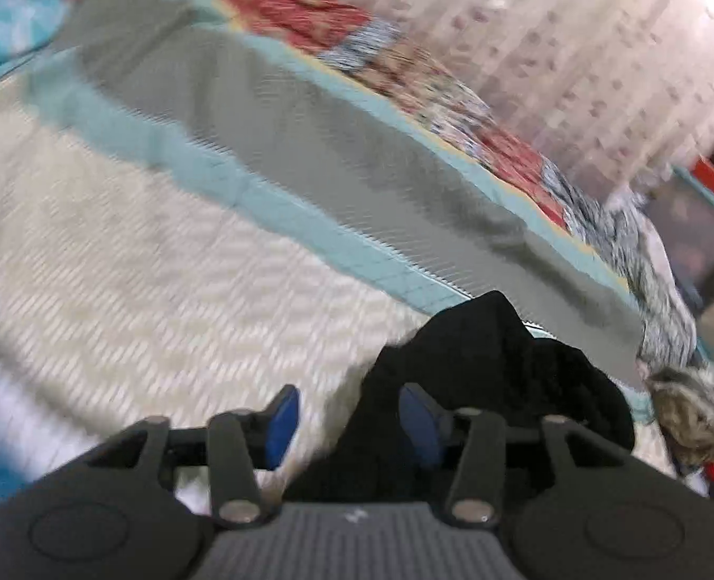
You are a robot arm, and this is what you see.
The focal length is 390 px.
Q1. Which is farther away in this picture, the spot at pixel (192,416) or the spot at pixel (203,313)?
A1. spot at pixel (203,313)

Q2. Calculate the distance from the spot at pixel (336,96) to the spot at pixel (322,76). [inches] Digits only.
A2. 2.2

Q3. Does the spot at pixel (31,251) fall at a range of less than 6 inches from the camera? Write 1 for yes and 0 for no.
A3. 0

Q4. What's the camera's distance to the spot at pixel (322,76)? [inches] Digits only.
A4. 22.5

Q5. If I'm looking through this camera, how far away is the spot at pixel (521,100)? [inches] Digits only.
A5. 43.4

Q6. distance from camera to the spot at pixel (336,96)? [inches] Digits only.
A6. 21.9

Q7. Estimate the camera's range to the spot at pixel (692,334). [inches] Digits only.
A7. 29.1

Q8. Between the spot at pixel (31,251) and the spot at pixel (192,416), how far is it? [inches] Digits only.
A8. 7.0

